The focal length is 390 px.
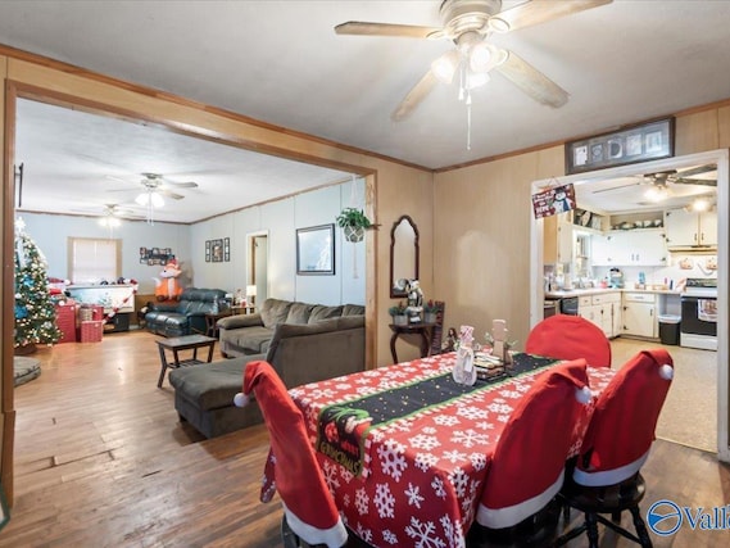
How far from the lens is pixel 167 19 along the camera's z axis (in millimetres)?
1794

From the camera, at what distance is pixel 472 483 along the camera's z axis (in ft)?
3.55

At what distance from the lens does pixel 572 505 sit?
1450 mm

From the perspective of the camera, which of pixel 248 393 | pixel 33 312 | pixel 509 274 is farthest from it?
pixel 33 312

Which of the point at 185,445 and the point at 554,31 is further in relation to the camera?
the point at 185,445

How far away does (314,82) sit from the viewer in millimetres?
2377

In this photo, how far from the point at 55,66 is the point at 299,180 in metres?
3.00

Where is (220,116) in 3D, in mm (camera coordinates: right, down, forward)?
(-1036, -1130, 2783)

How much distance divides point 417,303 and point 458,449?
280cm

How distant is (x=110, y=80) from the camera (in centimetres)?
232

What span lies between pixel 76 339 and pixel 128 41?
676 cm

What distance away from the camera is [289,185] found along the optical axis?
210 inches

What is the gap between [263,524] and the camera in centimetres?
200

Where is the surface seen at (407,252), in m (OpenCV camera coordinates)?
(0.46, -0.23, 4.14)

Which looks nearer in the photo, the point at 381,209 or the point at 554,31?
the point at 554,31

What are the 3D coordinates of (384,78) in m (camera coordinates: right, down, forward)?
(0.12, -1.16, 2.30)

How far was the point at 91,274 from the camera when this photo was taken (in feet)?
27.0

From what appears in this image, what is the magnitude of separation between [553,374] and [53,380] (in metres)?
5.45

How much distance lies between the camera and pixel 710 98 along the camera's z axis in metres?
2.53

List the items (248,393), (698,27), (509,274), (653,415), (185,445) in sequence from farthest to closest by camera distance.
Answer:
1. (509,274)
2. (185,445)
3. (698,27)
4. (653,415)
5. (248,393)

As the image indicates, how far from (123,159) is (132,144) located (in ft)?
2.05

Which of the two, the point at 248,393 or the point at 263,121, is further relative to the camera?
the point at 263,121

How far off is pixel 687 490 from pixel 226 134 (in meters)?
3.74
